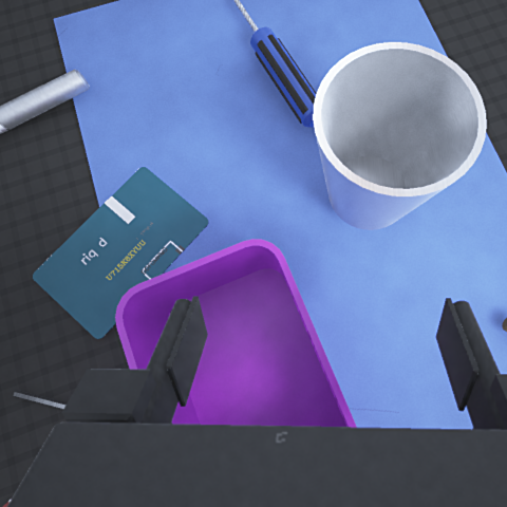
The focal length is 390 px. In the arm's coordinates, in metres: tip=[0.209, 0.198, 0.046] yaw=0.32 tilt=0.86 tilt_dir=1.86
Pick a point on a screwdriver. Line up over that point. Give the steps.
Screwdriver: pixel (282, 71)
Where the gripper would land if lowered straight down: (315, 326)
Error right in the image ≈ -0.021 m
Error up in the image ≈ 0.144 m
Image right, in the arm's axes = (cos(yaw), sin(yaw)) = (cos(0.32), sin(0.32)) = (0.949, 0.315)
Image up, in the arm's axes = (-sin(yaw), cos(yaw)) = (-0.315, 0.949)
Move = error right × image right + error up × image up = -0.021 × (0.949, 0.315) + 0.144 × (-0.315, 0.949) = (-0.065, 0.130) m
New position = tip + move = (0.209, 0.198) + (-0.065, 0.130) = (0.144, 0.328) m
Distance to move = √((-0.065)² + 0.130²) = 0.145 m
Lined up before moving (within 0.02 m)? 0.145 ≥ 0.02, so no
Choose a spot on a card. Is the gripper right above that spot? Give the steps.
Card: pixel (119, 249)
Where the gripper would land if lowered straight down: (315, 326)
Error right in the image ≈ -0.109 m
Error up in the image ≈ 0.040 m
Image right, in the arm's axes = (cos(yaw), sin(yaw)) = (cos(0.32), sin(0.32)) = (0.949, 0.315)
Image up, in the arm's axes = (-sin(yaw), cos(yaw)) = (-0.315, 0.949)
Move = error right × image right + error up × image up = -0.109 × (0.949, 0.315) + 0.040 × (-0.315, 0.949) = (-0.116, 0.004) m
New position = tip + move = (0.209, 0.198) + (-0.116, 0.004) = (0.093, 0.202) m
Distance to move = √((-0.116)² + 0.004²) = 0.116 m
Lined up (within 0.02 m)? 0.116 ≥ 0.02, so no
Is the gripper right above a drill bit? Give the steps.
Drill bit: pixel (30, 105)
Where the gripper would land if lowered straight down: (315, 326)
Error right in the image ≈ -0.167 m
Error up in the image ≈ 0.124 m
Image right, in the arm's axes = (cos(yaw), sin(yaw)) = (cos(0.32), sin(0.32)) = (0.949, 0.315)
Image up, in the arm's axes = (-sin(yaw), cos(yaw)) = (-0.315, 0.949)
Move = error right × image right + error up × image up = -0.167 × (0.949, 0.315) + 0.124 × (-0.315, 0.949) = (-0.198, 0.065) m
New position = tip + move = (0.209, 0.198) + (-0.198, 0.065) = (0.011, 0.263) m
Distance to move = √((-0.198)² + 0.065²) = 0.208 m
Lined up (within 0.02 m)? 0.208 ≥ 0.02, so no
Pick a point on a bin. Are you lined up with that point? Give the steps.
Bin: pixel (242, 341)
Where the gripper would land if lowered straight down: (315, 326)
Error right in the image ≈ -0.039 m
Error up in the image ≈ -0.008 m
Image right, in the arm's axes = (cos(yaw), sin(yaw)) = (cos(0.32), sin(0.32)) = (0.949, 0.315)
Image up, in the arm's axes = (-sin(yaw), cos(yaw)) = (-0.315, 0.949)
Move = error right × image right + error up × image up = -0.039 × (0.949, 0.315) + (-0.008) × (-0.315, 0.949) = (-0.034, -0.020) m
New position = tip + move = (0.209, 0.198) + (-0.034, -0.020) = (0.175, 0.178) m
Distance to move = √((-0.034)² + (-0.020)²) = 0.039 m
Lined up (within 0.02 m)? 0.039 ≥ 0.02, so no
